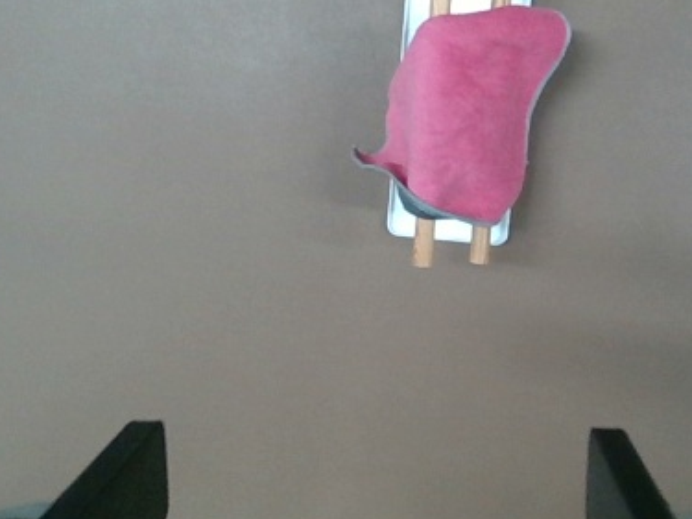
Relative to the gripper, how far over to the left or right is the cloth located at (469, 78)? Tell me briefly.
About 4.1 cm to the right, I think.

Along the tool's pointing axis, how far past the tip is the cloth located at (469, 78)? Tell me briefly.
Around 34.5 cm to go.

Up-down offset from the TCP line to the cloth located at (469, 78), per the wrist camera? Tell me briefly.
Approximately 11.4 cm up.

